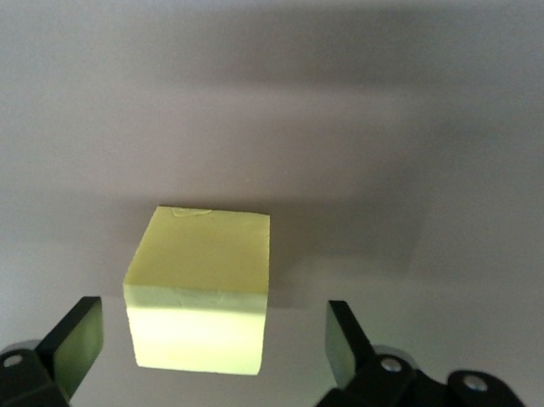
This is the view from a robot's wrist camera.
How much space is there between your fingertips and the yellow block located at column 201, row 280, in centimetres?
about 2 cm
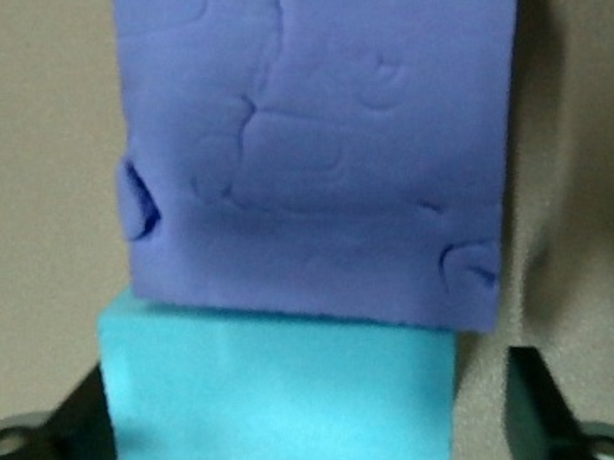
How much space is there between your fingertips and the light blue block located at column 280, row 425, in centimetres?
about 6 cm
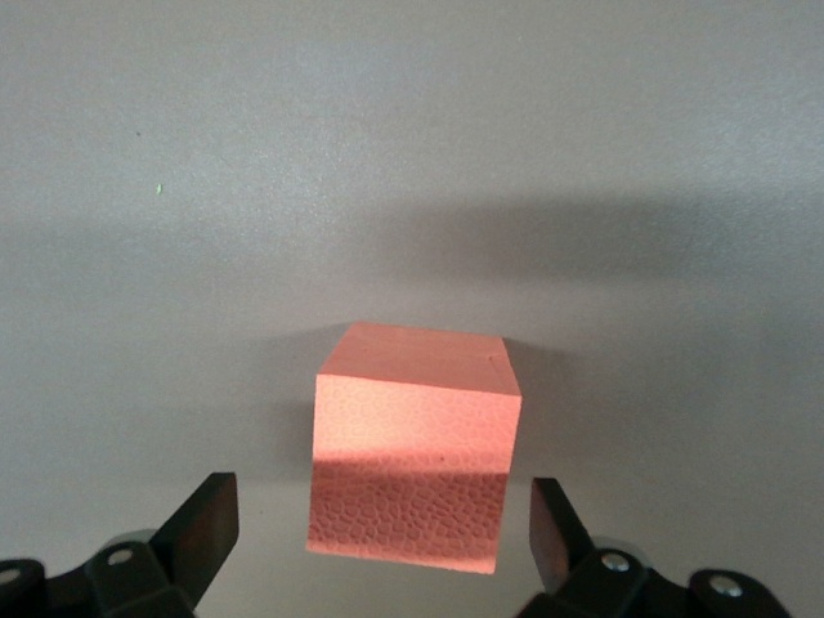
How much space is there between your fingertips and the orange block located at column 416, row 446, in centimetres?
about 3 cm
